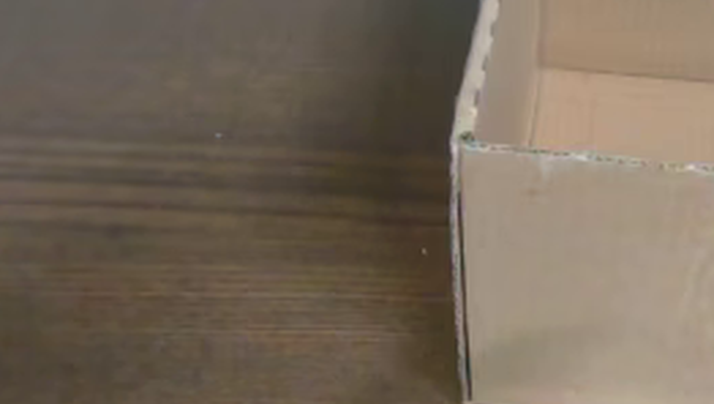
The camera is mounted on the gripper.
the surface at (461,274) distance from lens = 18.5 centimeters
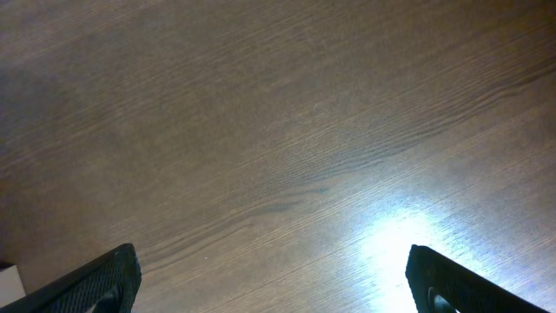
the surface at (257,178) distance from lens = 33.2 centimeters
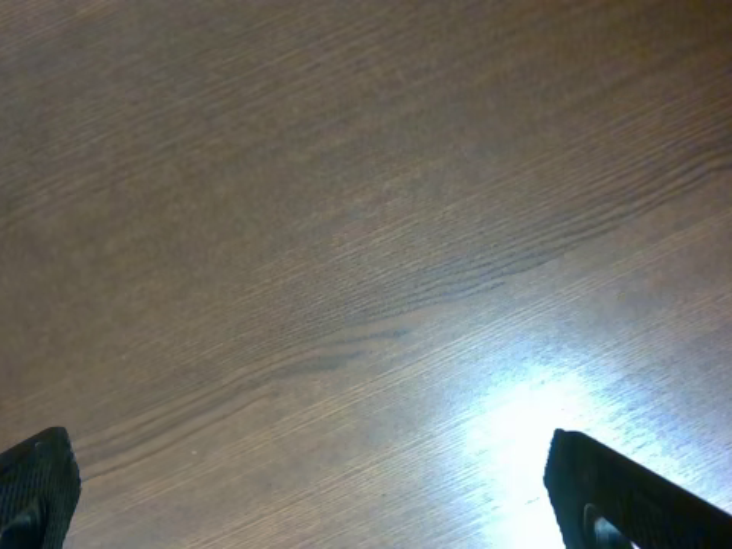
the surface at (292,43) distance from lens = 32.2 centimeters
